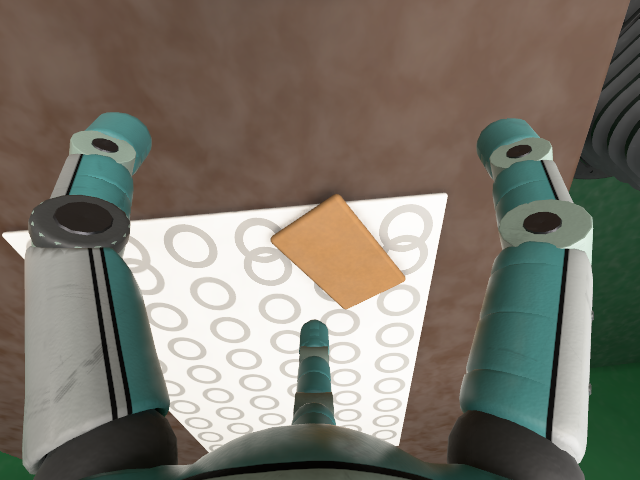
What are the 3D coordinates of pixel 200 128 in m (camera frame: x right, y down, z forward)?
(-0.114, -0.107, 0.271)

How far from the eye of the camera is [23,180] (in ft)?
0.99

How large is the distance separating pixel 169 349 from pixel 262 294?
21.8cm

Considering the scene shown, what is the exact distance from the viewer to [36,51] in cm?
23.3

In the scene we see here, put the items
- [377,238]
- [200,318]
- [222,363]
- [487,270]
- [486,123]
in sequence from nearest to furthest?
[486,123]
[377,238]
[487,270]
[200,318]
[222,363]

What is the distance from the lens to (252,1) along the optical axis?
216mm

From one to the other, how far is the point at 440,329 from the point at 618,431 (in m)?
2.18

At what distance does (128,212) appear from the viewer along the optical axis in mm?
80

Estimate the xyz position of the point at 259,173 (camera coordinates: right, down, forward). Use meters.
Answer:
(-0.064, -0.070, 0.300)

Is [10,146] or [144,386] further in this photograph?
[10,146]

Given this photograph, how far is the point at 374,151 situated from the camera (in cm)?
28.7

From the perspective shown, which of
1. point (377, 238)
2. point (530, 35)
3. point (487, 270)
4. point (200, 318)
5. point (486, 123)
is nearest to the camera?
point (530, 35)

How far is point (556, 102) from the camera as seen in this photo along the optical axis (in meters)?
0.26

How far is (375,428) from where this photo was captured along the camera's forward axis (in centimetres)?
69.0

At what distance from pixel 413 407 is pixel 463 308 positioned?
13.44 inches

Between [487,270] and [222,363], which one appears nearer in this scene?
[487,270]

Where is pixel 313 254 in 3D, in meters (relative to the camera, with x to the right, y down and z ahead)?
(-0.008, 0.017, 0.341)

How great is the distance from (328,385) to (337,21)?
25.8cm

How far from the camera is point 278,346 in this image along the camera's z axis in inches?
18.78

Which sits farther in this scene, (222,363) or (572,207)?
(222,363)

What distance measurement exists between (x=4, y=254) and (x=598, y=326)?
245.2cm

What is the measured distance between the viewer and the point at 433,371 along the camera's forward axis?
547mm
